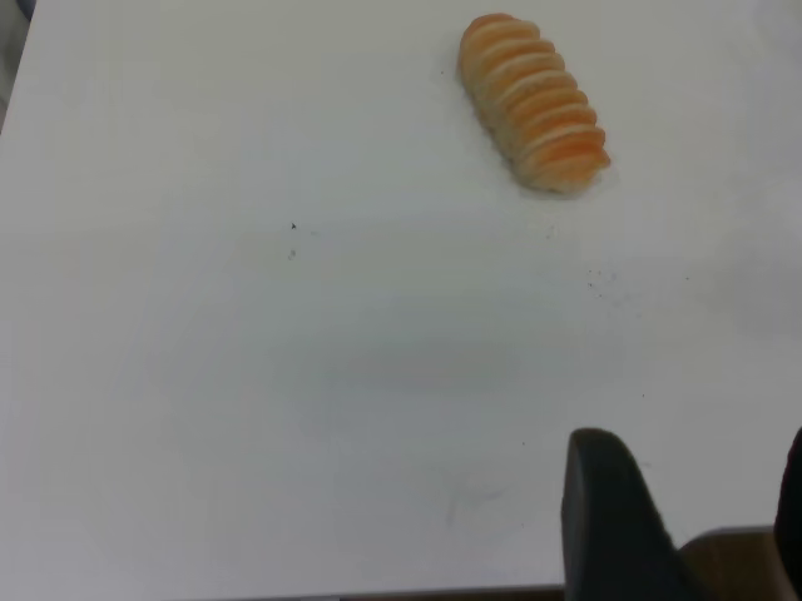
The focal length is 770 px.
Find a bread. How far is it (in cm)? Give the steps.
Position in the image: (533, 109)
Edges: (488, 129), (572, 77)
Size in pixels = sqrt((572 - 488)^2 + (129 - 77)^2) = 99 px
Actual size: about 6.3 cm
Depth = focal length * actual size / size in pixels = 770 * 6.3 / 99 = 49.0 cm
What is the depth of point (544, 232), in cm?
50.0
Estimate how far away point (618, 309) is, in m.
0.473
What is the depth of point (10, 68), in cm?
58.2
